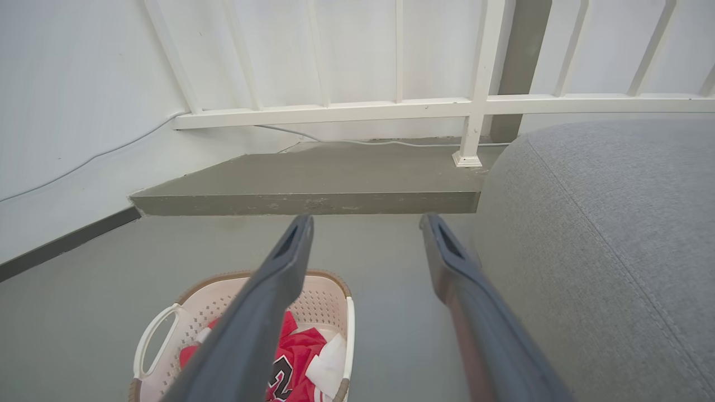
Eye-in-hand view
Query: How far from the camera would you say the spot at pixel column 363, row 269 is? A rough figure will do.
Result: Approximately 63 cm
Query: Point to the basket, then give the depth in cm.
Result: column 329, row 301, 46 cm
